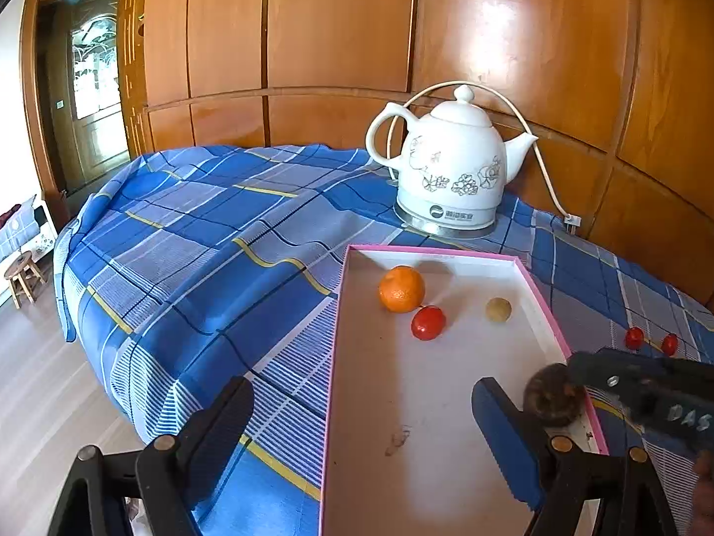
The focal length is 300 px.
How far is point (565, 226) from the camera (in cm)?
45.4
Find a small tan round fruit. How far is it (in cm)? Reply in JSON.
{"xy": [498, 308], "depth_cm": 25.9}
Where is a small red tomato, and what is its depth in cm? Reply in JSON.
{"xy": [429, 321], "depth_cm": 24.2}
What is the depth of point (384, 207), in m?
0.44
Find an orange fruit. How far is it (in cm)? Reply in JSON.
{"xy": [402, 287], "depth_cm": 25.4}
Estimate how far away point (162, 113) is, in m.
0.84
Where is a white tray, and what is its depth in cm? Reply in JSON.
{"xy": [426, 515], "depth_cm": 14.5}
